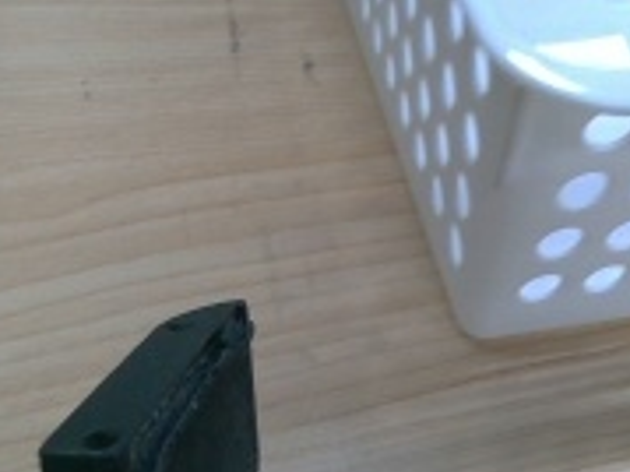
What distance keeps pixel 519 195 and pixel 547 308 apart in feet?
0.142

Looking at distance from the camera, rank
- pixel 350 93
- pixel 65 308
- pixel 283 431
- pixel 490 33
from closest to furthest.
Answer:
pixel 490 33 → pixel 283 431 → pixel 65 308 → pixel 350 93

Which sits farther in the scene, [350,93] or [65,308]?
[350,93]

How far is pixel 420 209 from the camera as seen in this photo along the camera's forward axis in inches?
7.48

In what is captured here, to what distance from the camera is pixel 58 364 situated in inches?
6.79

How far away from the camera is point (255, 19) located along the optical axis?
0.255 metres

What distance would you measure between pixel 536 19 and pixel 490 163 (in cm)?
14.7

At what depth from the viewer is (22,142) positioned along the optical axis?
21.7cm

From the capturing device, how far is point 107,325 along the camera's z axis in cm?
17.9

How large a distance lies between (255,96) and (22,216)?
0.071 metres

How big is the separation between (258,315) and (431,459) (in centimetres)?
5.3

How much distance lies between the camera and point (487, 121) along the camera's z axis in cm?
12.6

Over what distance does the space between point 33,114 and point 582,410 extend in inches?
6.49

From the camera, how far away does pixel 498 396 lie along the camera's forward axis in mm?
165

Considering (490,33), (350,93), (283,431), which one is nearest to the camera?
(490,33)

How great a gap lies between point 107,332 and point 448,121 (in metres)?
0.089

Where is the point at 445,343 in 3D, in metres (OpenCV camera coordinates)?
(0.031, 0.025, 0.175)

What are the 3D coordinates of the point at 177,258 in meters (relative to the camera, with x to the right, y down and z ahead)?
(-0.032, 0.006, 0.192)

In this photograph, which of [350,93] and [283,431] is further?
[350,93]

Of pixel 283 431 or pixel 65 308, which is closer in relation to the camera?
pixel 283 431

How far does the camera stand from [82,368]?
17.2 centimetres

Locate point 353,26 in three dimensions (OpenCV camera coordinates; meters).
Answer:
(0.013, -0.066, 0.251)

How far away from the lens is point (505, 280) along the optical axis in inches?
5.94
